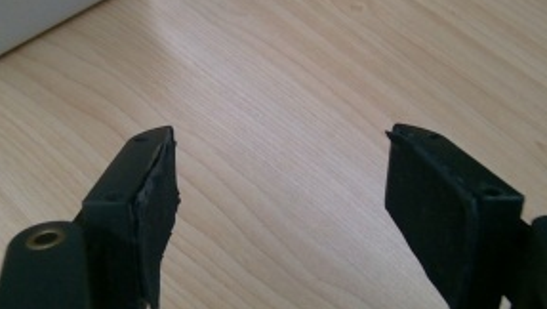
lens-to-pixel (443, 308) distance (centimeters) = 23.8
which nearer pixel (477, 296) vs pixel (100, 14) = pixel (477, 296)
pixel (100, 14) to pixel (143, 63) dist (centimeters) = 5.2
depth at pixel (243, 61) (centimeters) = 27.6
